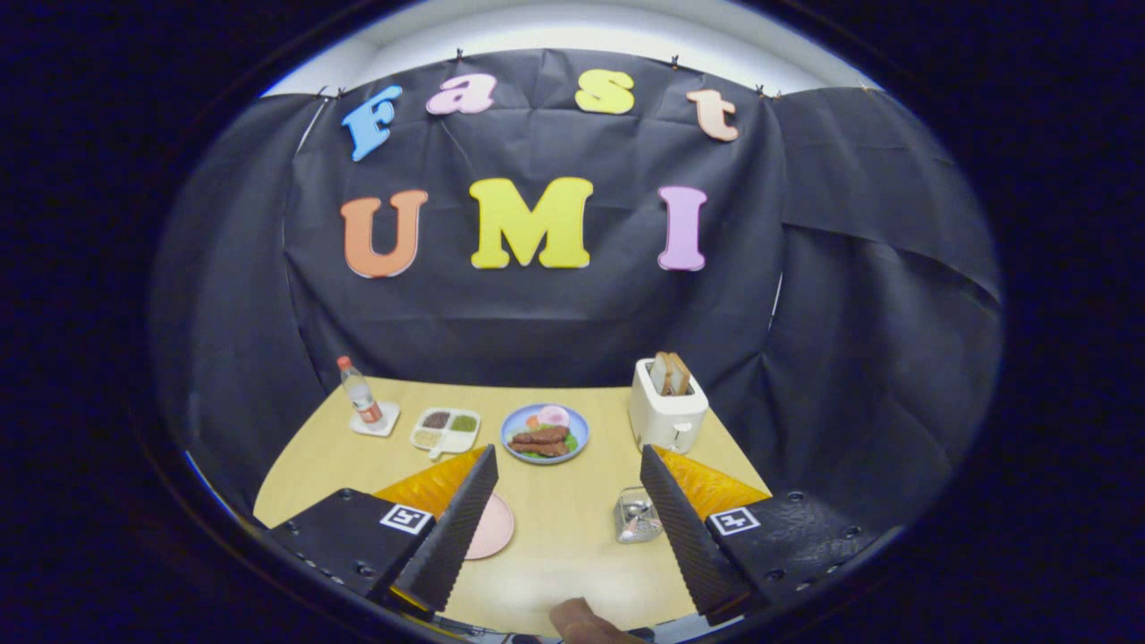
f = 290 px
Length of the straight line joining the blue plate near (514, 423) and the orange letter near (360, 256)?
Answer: About 785 mm.
